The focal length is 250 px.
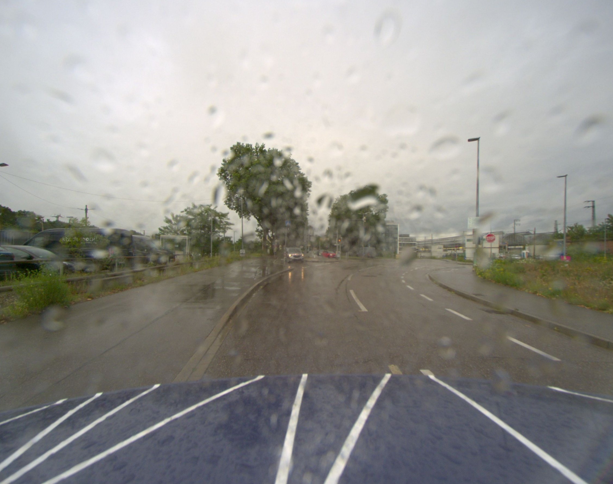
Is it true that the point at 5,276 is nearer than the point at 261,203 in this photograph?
Yes

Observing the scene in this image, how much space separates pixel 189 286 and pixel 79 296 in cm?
327

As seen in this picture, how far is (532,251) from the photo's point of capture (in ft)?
205

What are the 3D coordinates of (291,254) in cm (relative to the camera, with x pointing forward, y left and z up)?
(2718, 166, -141)

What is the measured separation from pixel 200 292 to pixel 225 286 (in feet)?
3.93

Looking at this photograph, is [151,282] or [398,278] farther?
[398,278]

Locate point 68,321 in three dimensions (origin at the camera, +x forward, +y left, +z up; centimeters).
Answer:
(499, 490, -164)

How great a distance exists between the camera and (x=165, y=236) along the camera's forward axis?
2138cm

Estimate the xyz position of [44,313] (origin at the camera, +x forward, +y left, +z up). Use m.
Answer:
(5.15, 5.56, -1.53)

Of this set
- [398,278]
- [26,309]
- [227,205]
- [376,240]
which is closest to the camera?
[26,309]

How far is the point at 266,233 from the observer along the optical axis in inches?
2165

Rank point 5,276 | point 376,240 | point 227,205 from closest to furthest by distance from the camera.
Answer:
1. point 5,276
2. point 227,205
3. point 376,240

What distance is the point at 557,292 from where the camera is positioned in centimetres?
741

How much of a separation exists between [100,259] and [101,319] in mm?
6799

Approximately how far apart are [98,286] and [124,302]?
1218 mm

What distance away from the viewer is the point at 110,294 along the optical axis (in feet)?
24.5

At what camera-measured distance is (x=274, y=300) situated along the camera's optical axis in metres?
7.80

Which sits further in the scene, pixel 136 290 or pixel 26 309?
pixel 136 290

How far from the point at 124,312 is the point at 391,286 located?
31.0ft

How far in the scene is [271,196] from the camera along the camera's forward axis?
46.1 m

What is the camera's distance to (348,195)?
76.0 metres

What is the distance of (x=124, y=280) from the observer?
27.6 feet

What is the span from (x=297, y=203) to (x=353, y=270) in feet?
110
